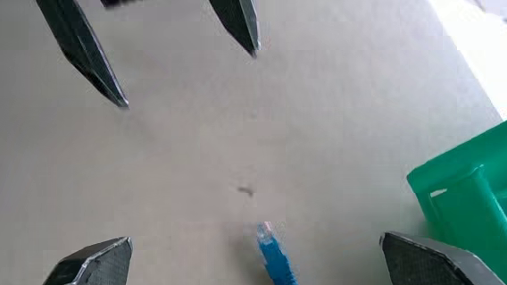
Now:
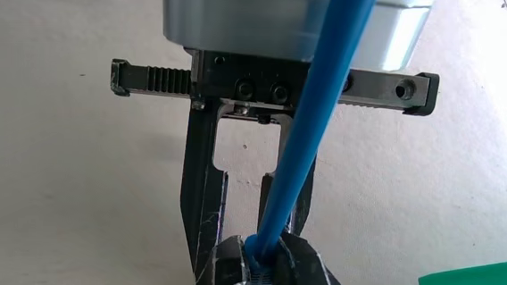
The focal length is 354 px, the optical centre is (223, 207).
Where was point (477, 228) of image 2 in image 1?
[442, 144]
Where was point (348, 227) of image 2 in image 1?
[342, 162]
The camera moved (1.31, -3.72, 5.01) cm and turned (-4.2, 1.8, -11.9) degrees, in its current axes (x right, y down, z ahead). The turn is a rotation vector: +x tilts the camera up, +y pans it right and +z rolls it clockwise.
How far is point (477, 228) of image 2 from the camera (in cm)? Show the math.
Same point in image 1: (442, 144)
Lens distortion: small
Corrected for the turn = (442, 144) rotated by (4.2, -1.8, 11.9) degrees = (440, 164)
Parallax in y = 164 - 228 = -64 px
Pixels from centre = 164 - 207 = -43 px
Depth = (focal length * move down - pixels from centre * move ahead) / parallax = (354 * (-3.72) - (-43) * 5.01) / (-64) = (-1316.88 - (-215.43)) / (-64) = -1101.45 / (-64) = 17.2 cm
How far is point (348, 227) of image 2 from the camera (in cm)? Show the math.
Same point in image 1: (342, 162)
Lens distortion: small
Corrected for the turn = (342, 162) rotated by (4.2, -1.8, 11.9) degrees = (340, 161)
Parallax in y = 161 - 227 = -66 px
Pixels from centre = 161 - 207 = -46 px
Depth = (focal length * move down - pixels from centre * move ahead) / parallax = (354 * (-3.72) - (-46) * 5.01) / (-66) = (-1316.88 - (-230.46)) / (-66) = -1086.42 / (-66) = 16.5 cm
